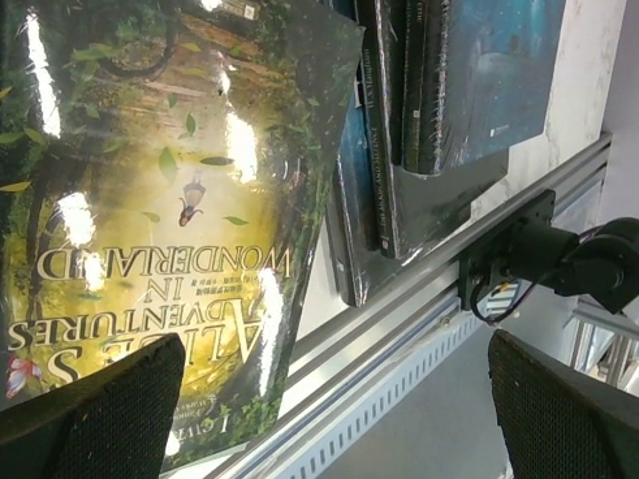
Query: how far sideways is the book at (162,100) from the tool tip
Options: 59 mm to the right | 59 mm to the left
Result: 59 mm to the left
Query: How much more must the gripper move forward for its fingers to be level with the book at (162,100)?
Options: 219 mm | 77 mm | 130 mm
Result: 77 mm
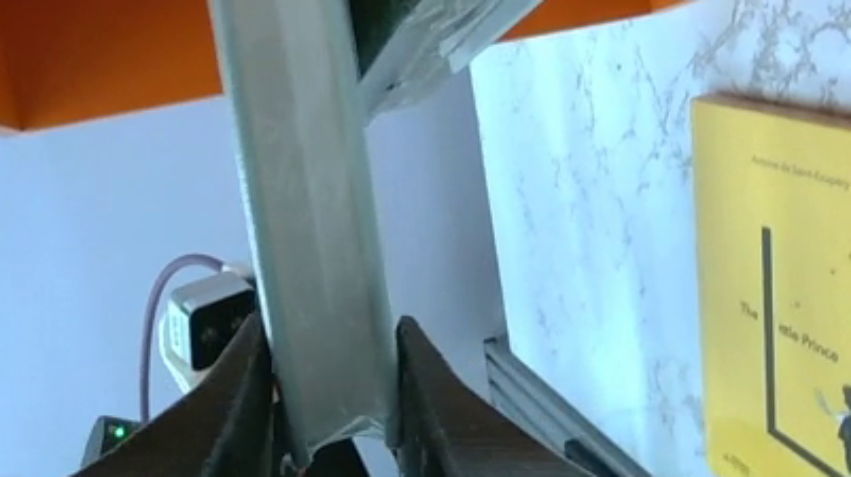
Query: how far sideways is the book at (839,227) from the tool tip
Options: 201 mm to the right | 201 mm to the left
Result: 201 mm to the right
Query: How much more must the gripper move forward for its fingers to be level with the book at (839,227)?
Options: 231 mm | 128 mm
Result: 128 mm
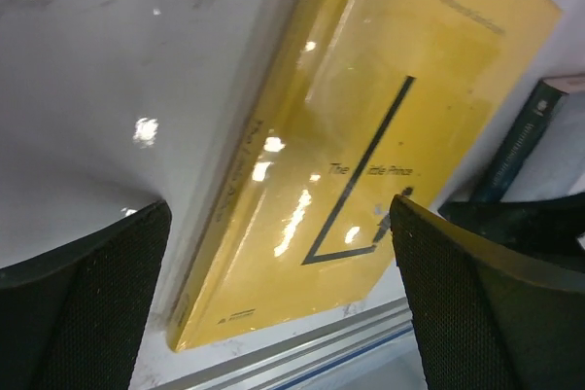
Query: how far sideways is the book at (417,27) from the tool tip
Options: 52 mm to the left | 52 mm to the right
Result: 52 mm to the right
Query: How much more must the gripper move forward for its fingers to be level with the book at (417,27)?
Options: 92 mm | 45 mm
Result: 45 mm
